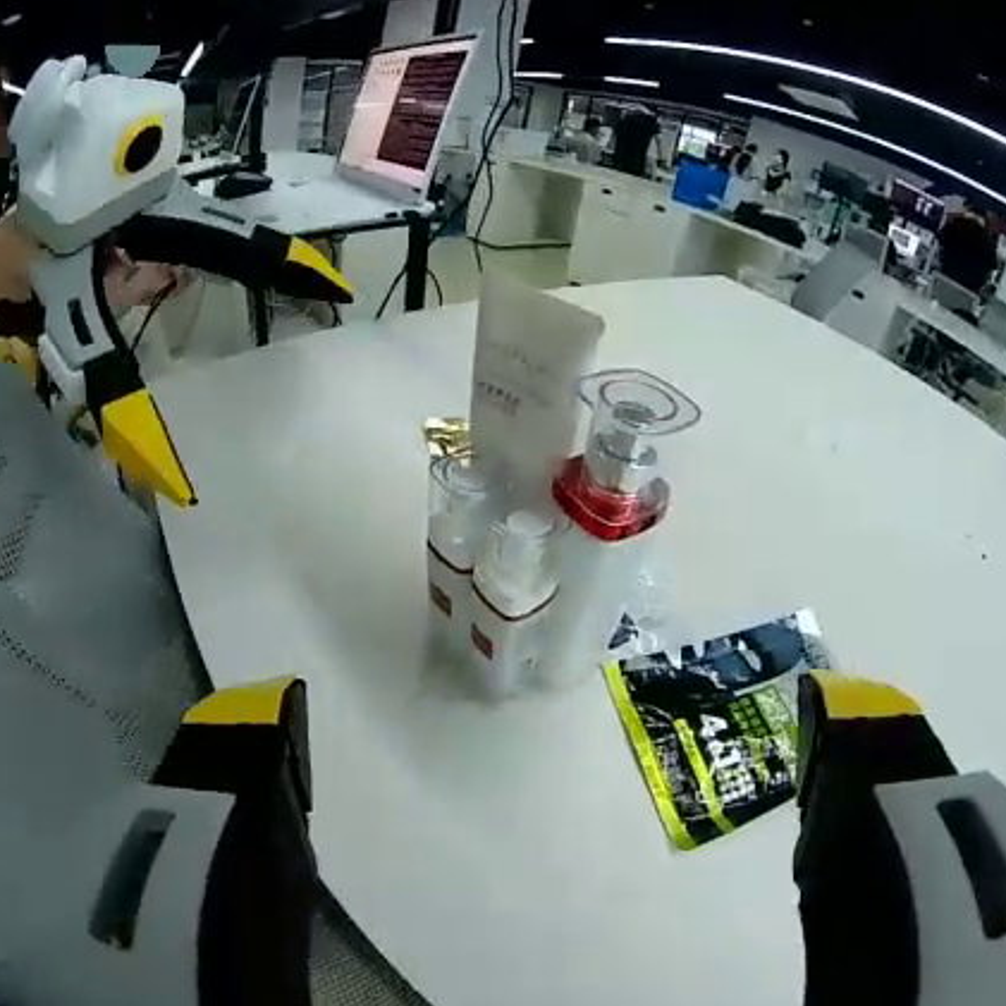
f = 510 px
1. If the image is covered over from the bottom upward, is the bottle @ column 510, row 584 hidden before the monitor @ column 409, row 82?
yes
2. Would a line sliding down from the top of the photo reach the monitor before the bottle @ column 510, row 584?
yes
